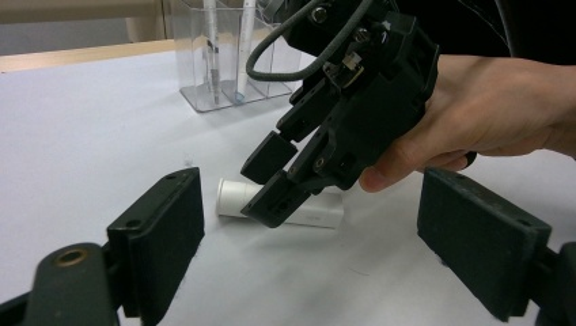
Prompt: Who's farther from the camera here, the spot at (415, 68) or the container @ (209, 61)? Tell me briefly.
Response: The more distant is the container @ (209, 61).

Prompt: In the actual world, the container @ (209, 61) is how far from the spot at (516, 120)? Tell me briefly.
Response: The distance is about 0.238 metres.

Prompt: What's the camera's distance to the spot at (420, 113)? Tell me briefly.
Response: It's roughly 0.152 metres from the lens.

Prompt: How far does the spot at (516, 120) lie from the point of view of this shot? Tell me briefly.
Response: 0.155 metres.

